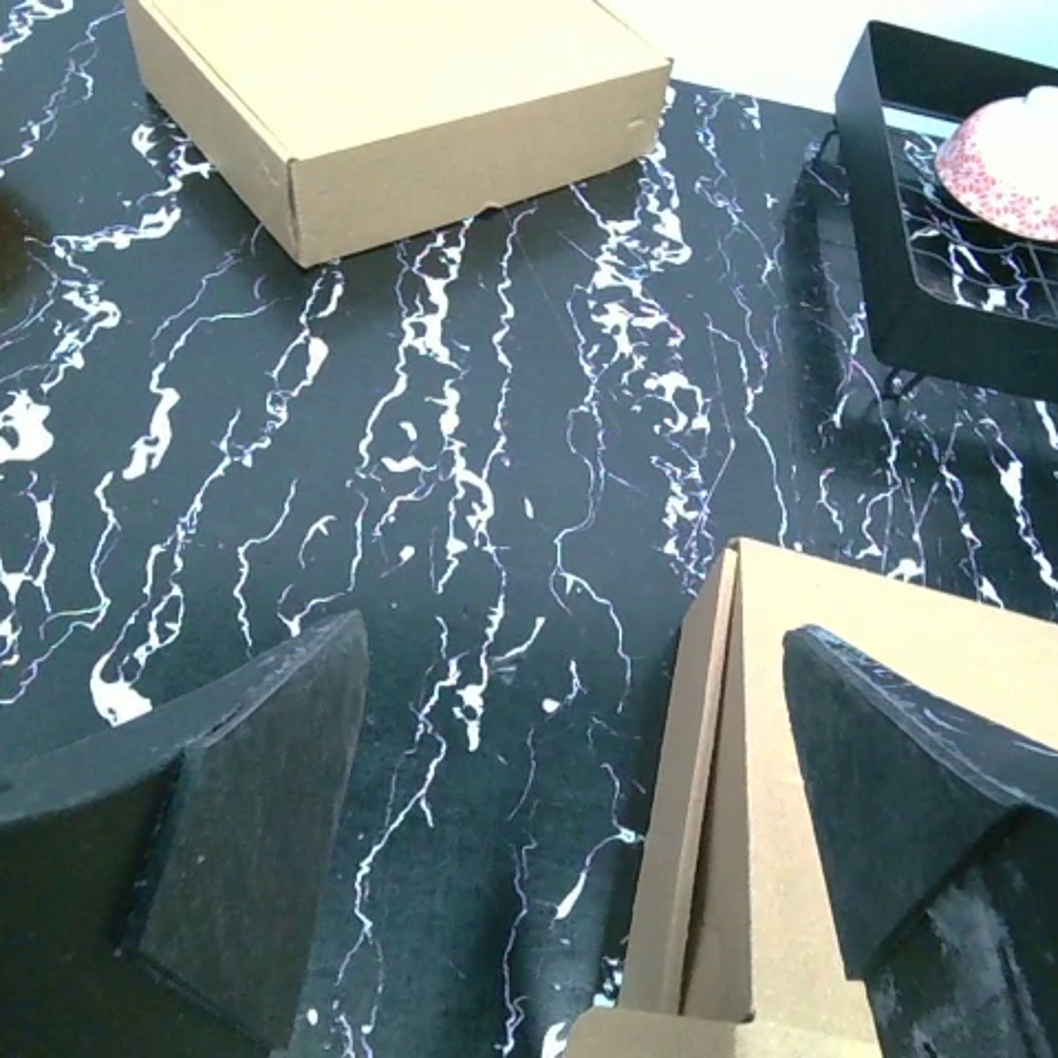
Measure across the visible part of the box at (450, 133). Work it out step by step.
Actual size ≈ 27.9 cm
Endpoints: (188, 133), (655, 133)
Apparent size = 655 - 188 = 467 px
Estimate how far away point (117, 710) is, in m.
0.309
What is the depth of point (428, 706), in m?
0.331
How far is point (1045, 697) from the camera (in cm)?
30.0
